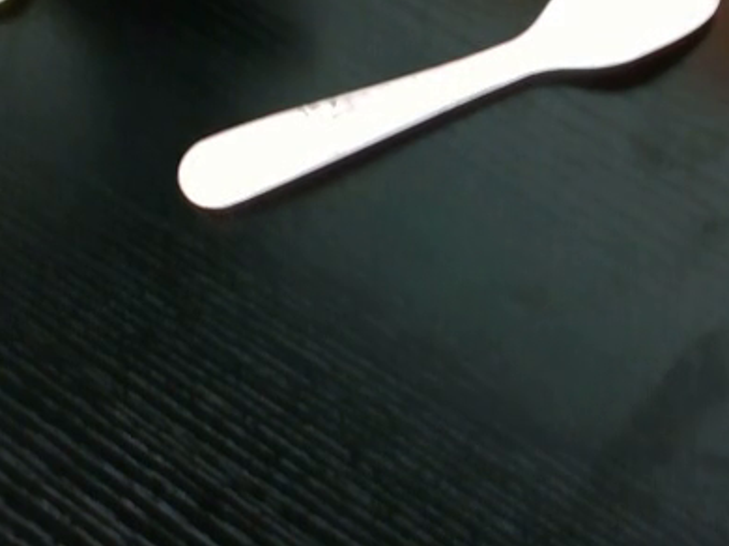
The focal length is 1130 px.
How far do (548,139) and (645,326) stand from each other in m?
0.06

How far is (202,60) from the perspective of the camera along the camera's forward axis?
334 millimetres

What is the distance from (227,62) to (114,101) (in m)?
0.03

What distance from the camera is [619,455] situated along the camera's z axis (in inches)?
10.52

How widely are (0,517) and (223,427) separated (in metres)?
0.06

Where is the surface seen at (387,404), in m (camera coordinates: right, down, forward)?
(0.006, 0.033, 0.279)

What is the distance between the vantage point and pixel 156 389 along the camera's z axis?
287 millimetres

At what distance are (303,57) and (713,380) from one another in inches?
5.80

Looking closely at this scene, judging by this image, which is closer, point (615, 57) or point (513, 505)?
point (513, 505)

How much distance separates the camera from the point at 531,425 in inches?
10.73

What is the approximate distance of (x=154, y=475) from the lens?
276 millimetres

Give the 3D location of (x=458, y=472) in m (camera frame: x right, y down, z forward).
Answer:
(0.023, 0.048, 0.269)

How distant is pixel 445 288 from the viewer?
0.29m

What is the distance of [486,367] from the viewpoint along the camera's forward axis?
11.05 inches

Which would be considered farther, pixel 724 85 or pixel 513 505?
pixel 724 85

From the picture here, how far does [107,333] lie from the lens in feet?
0.97

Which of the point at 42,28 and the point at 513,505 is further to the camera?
the point at 42,28

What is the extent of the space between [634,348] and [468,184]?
0.209ft

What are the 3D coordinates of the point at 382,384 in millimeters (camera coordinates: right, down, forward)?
(4, 28, 281)

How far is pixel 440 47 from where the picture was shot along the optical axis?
0.33 m

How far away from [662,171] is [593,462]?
0.09 metres
